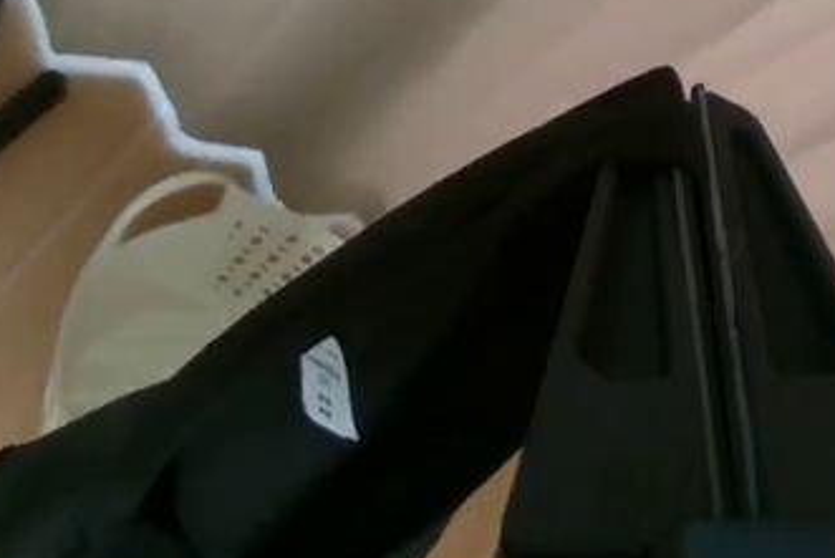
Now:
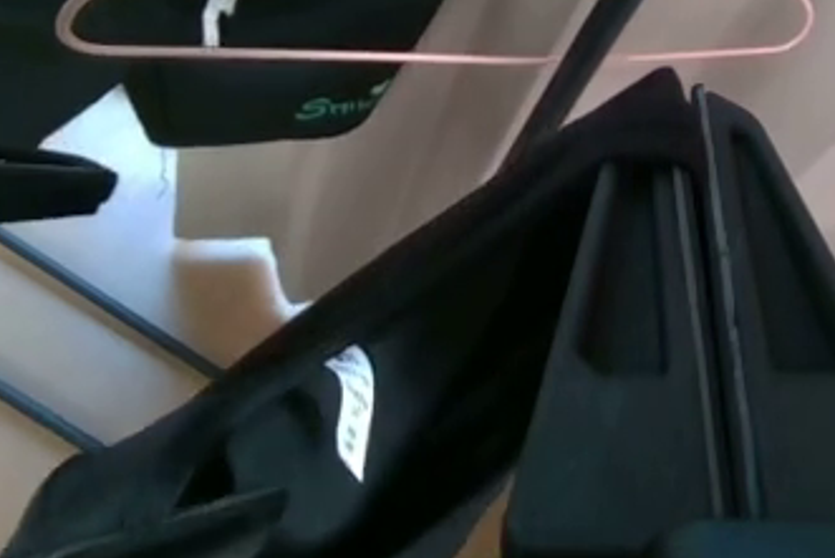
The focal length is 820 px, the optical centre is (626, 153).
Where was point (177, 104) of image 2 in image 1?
out of view
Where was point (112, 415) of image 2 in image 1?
out of view
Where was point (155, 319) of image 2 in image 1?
out of view
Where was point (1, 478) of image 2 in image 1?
out of view
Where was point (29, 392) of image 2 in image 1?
out of view
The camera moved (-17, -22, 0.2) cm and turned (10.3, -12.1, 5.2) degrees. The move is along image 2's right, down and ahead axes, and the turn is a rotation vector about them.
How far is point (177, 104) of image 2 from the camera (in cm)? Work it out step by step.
In image 1: out of view, so can't triangulate
Depth ≈ 69.7 cm
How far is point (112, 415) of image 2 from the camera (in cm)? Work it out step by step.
In image 1: out of view, so can't triangulate
Depth ≈ 113.8 cm
